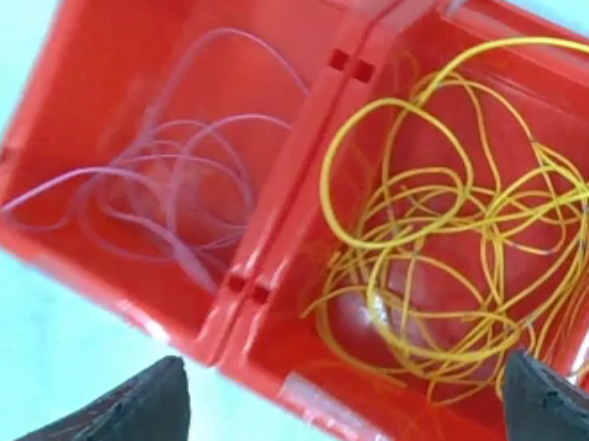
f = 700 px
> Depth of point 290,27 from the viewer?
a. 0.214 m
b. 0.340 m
b. 0.340 m
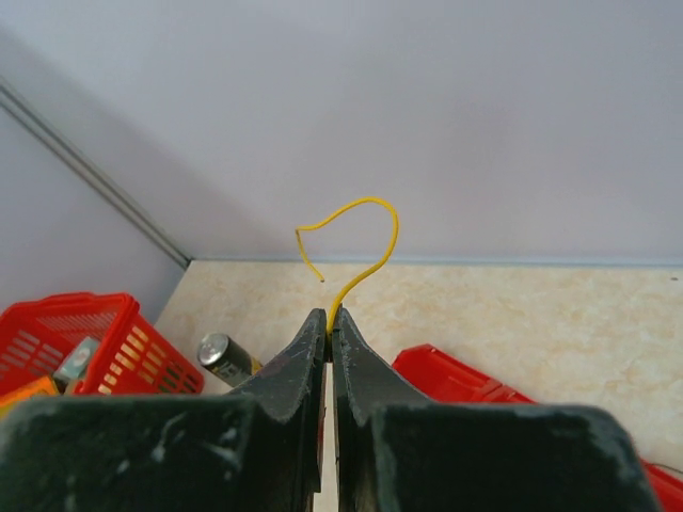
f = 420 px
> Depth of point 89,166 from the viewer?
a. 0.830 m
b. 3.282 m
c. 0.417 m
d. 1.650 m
a. 0.830 m
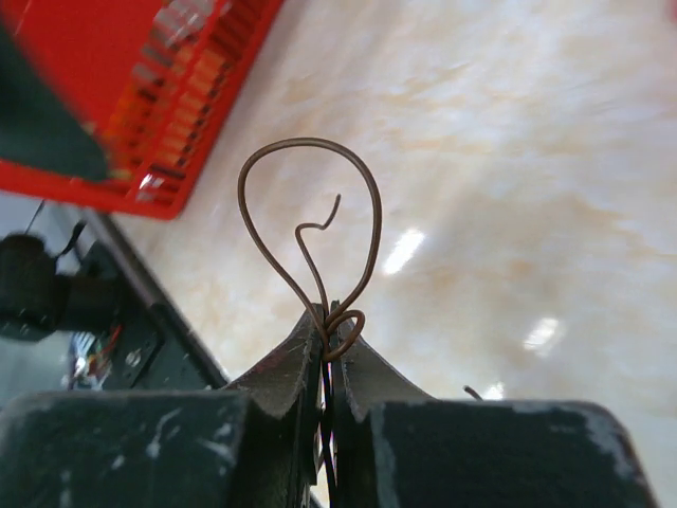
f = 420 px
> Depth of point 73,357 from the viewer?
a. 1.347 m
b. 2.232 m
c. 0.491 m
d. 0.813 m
c. 0.491 m
